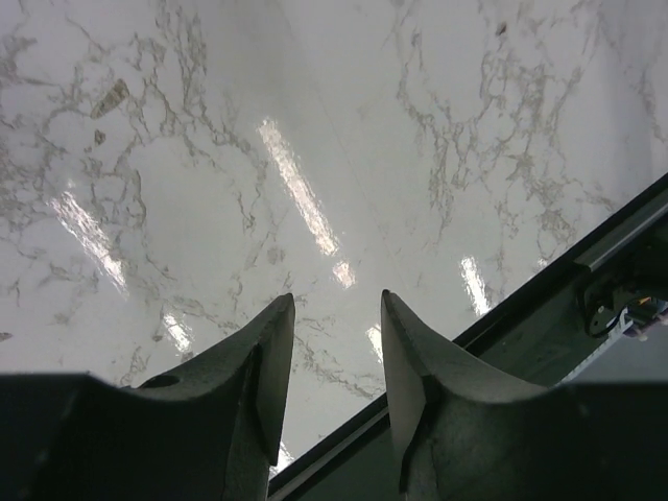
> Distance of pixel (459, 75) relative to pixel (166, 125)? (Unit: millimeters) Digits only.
215
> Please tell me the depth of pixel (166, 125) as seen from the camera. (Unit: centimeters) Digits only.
23.8
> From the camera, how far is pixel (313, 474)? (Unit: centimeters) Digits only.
36.1
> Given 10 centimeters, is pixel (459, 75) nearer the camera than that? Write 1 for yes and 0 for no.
0
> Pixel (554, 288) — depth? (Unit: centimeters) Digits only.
43.0
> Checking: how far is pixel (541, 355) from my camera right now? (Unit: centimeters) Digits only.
44.2
